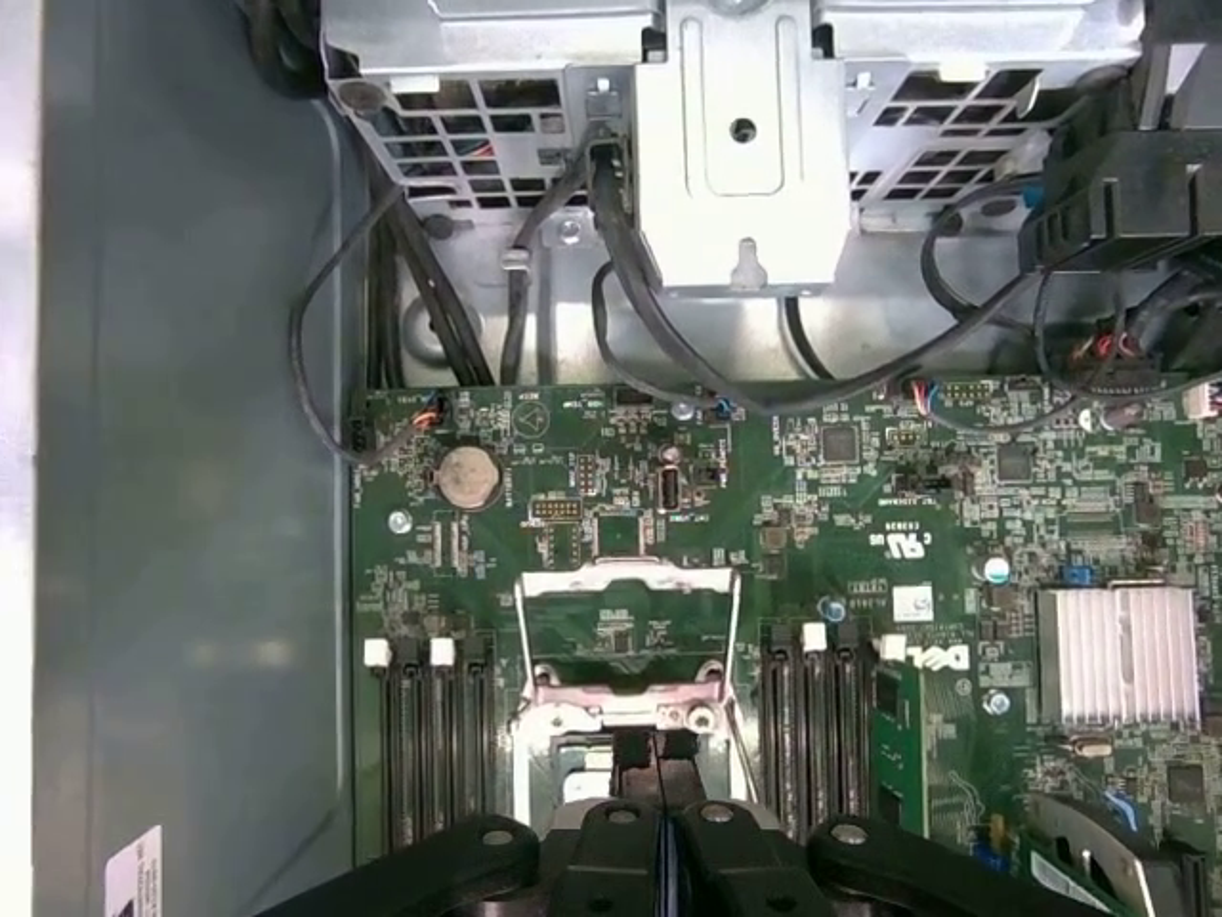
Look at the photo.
how far apart the round coin battery at (468,472) and the green motherboard at (573,461)
A rough figure will do.

I get 3 cm.

Does the finned silver heatsink fit in 6 cm of space side to side?

Yes.

Depth estimate for the round coin battery, please. A rough figure will do.

About 25 cm.

Guess how far the green motherboard is from the lens. A rough figure will do.

About 25 cm from the camera.

hey which is further back, the grey drive cage or the cpu cover

I think the cpu cover.

